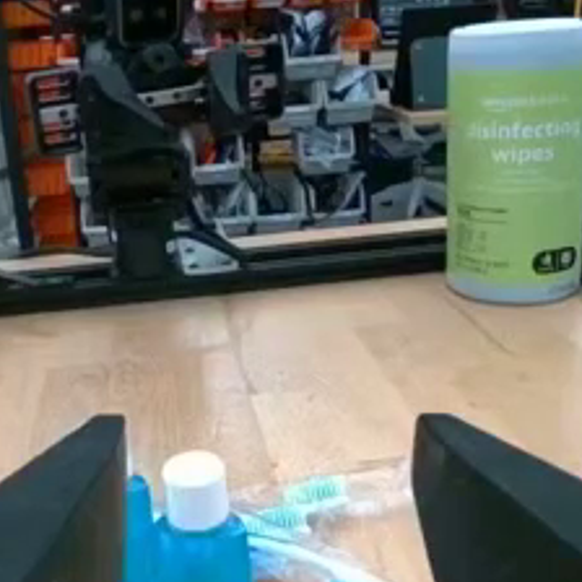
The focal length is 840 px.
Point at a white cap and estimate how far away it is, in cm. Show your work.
Pixel: (193, 471)
Opposite edges: (191, 454), (201, 531)
Size in the image = sqrt((201 - 191)**2 + (531 - 454)**2) = 78 px
True size ~ 2.7 cm
Distance = focal length * true size / size in the image = 840 * 2.7 / 78 = 29.1 cm
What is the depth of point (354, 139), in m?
2.425
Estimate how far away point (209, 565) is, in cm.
30.5
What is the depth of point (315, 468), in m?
0.466
